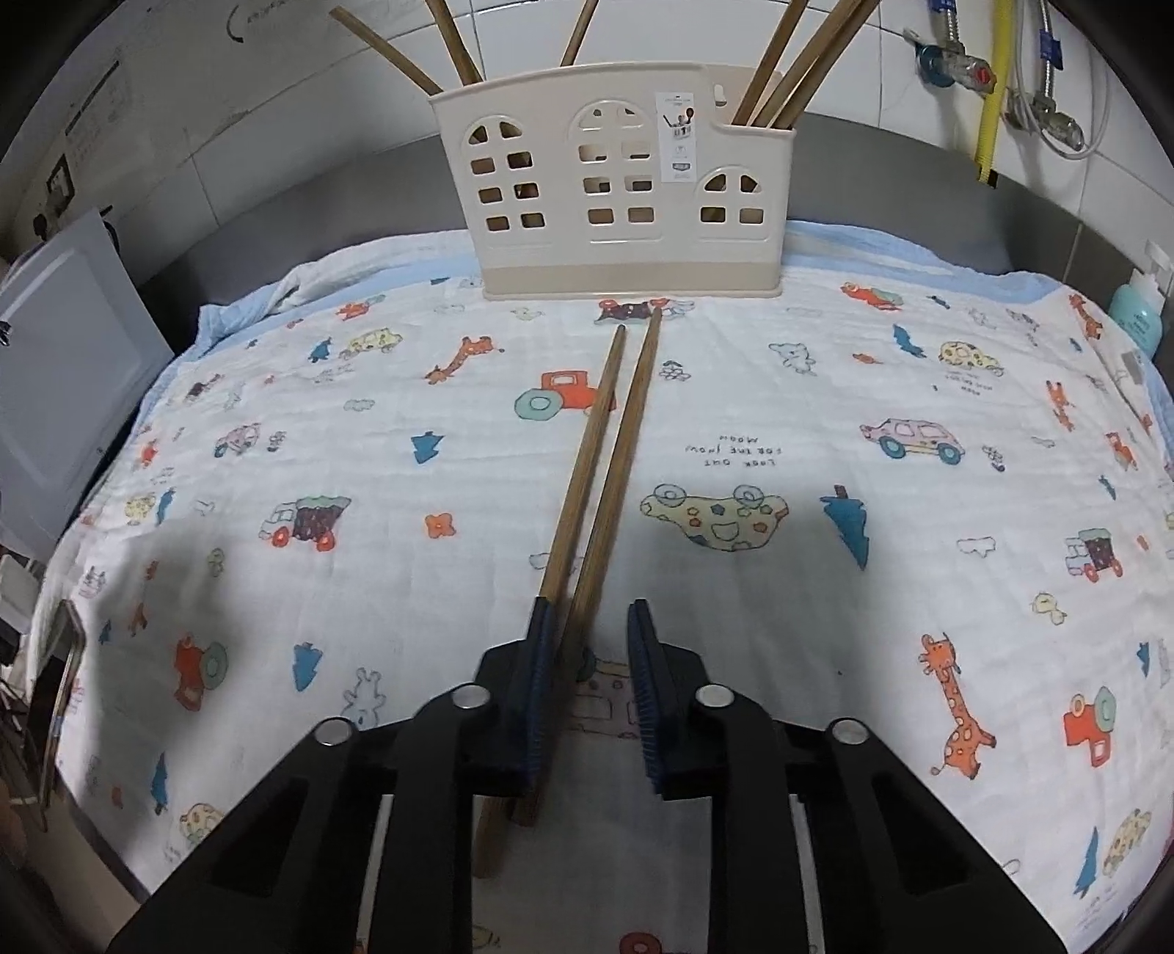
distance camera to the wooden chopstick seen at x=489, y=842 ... 3.8 in
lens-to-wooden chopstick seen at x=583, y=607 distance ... 5.4 in
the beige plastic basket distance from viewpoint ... 7.7 in
